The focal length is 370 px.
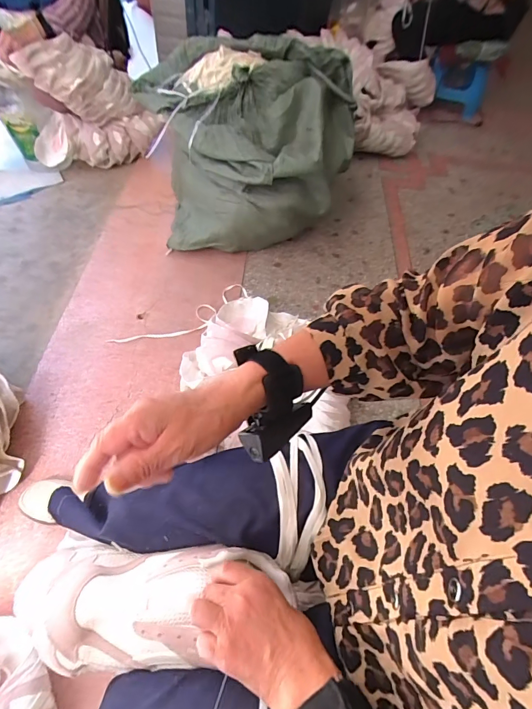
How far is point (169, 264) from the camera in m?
1.221

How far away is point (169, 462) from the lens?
0.263m

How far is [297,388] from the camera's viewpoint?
30.9cm

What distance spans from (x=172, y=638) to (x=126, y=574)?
7.9 cm

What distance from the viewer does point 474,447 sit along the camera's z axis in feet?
0.673

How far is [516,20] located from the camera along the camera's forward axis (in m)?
1.873

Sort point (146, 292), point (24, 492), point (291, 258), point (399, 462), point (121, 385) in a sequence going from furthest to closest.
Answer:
1. point (291, 258)
2. point (146, 292)
3. point (121, 385)
4. point (24, 492)
5. point (399, 462)

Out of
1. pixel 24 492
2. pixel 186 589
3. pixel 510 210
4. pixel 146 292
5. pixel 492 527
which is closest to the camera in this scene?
pixel 492 527

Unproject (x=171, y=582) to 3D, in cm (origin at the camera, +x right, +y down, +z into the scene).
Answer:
(-9.6, 23.3, 37.6)

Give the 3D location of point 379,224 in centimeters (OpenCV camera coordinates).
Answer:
(46.1, -52.9, 149.4)

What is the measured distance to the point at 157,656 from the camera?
1.174 ft

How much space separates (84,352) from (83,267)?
0.366 metres

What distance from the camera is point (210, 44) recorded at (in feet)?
3.647

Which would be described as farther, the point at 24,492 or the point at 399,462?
the point at 24,492

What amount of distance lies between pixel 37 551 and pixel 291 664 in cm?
69.6

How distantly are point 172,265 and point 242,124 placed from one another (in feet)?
1.532

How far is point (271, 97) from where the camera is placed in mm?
1086

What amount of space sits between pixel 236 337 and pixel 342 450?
519 mm

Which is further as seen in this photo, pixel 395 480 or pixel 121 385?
pixel 121 385

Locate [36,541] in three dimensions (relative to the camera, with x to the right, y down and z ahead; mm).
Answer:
(-476, 389, 763)

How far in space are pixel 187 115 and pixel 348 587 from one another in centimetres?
116.0

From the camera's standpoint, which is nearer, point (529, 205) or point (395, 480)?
point (395, 480)

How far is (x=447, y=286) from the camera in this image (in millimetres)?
280
